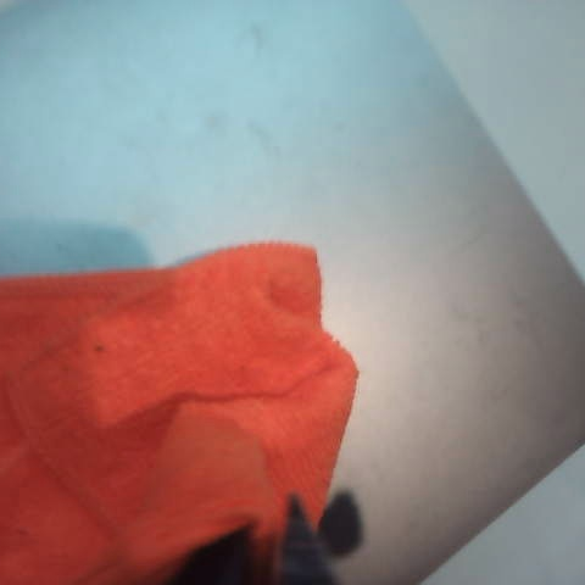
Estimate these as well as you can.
Q: Please report the left/right offset of the lid at pixel [471, 306] from the gripper.
A: Right 6.1 centimeters
Q: If I'm looking through this camera, how far away is the rag at pixel [143, 390]?
A: 14.6 centimeters
Q: how far forward must the claw go to be level with the lid at pixel [471, 306]
A: 10.6 centimeters
Q: Operator check: the rag at pixel [143, 390] left or right of TCP?
A: Left
